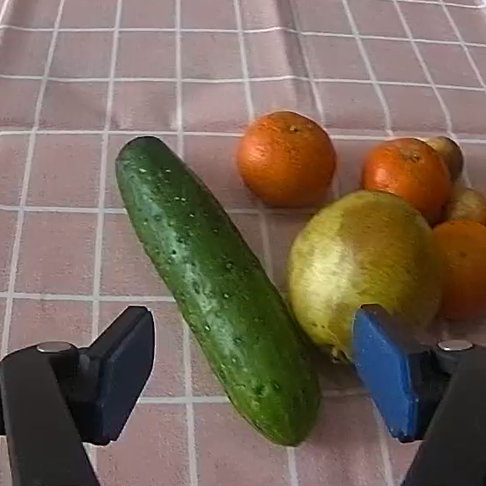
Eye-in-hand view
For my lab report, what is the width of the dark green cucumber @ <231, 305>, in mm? Maybe 37 mm.
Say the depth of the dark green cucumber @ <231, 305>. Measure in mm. Roughly 240 mm from the viewpoint.
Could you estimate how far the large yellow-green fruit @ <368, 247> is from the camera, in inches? Roughly 9.2 in.
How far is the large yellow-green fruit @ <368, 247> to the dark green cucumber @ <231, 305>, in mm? It's about 57 mm.
